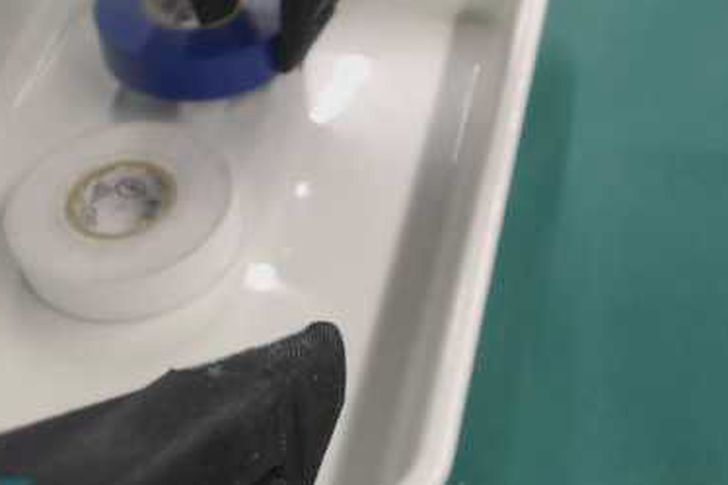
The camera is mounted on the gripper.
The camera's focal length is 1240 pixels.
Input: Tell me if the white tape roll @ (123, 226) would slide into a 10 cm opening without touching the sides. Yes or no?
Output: yes
